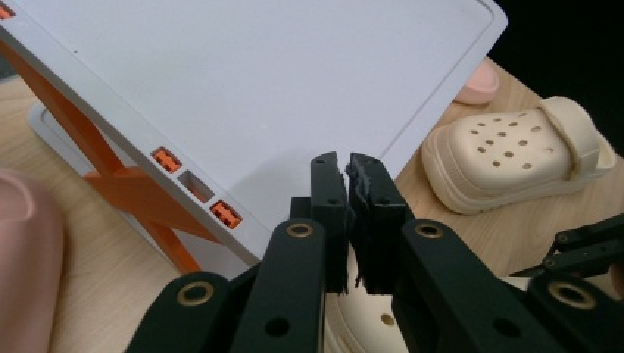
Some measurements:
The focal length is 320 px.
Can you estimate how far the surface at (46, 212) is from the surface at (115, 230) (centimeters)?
4.6 centimeters

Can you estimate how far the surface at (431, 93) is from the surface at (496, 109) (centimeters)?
36.9 centimeters

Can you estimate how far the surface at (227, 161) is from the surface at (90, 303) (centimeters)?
18.9 centimeters

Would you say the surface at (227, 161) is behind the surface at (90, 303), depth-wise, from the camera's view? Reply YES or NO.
NO

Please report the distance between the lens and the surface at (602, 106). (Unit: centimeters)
57.8 centimeters

